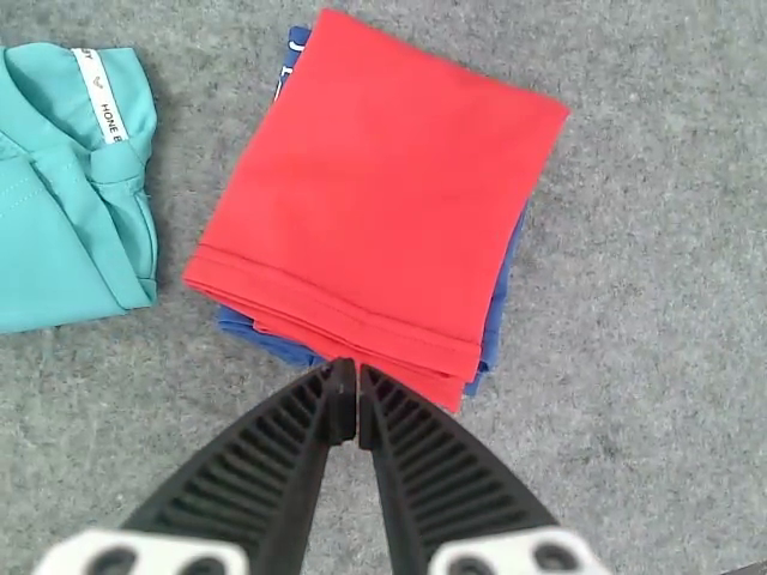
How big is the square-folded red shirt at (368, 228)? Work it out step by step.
Physical span ≈ 15.9 cm
Edges: (317, 352), (439, 58)
Span in the image = sqrt((439 - 317)^2 + (352 - 58)^2) = 318 px
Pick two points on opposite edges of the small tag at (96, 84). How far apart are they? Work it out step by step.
Physical span ≈ 4.6 cm
Edges: (84, 49), (117, 140)
Span in the image = sqrt((117 - 84)^2 + (140 - 49)^2) = 97 px
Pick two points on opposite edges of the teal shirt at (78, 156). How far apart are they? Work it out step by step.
Physical span ≈ 12.4 cm
Edges: (78, 59), (78, 320)
Span in the image = 320 - 59 = 261 px
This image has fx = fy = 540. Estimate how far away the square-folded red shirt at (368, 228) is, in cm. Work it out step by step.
Depth = focal length * physical span / span in the image = 540 * 15.9 / 318 = 27.0 cm
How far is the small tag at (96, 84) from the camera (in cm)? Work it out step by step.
Depth = focal length * physical span / span in the image = 540 * 4.6 / 97 = 25.6 cm
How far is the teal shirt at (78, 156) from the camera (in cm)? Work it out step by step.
Depth = focal length * physical span / span in the image = 540 * 12.4 / 261 = 25.7 cm
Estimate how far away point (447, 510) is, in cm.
8.8
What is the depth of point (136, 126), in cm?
26.8
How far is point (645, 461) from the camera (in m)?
0.34
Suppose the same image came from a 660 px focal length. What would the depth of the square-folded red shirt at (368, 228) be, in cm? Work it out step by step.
Depth = focal length * physical span / span in the image = 660 * 15.9 / 318 = 33.0 cm
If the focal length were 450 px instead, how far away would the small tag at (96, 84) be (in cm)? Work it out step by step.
Depth = focal length * physical span / span in the image = 450 * 4.6 / 97 = 21.3 cm
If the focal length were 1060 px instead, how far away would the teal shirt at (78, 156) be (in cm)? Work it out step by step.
Depth = focal length * physical span / span in the image = 1060 * 12.4 / 261 = 50.4 cm
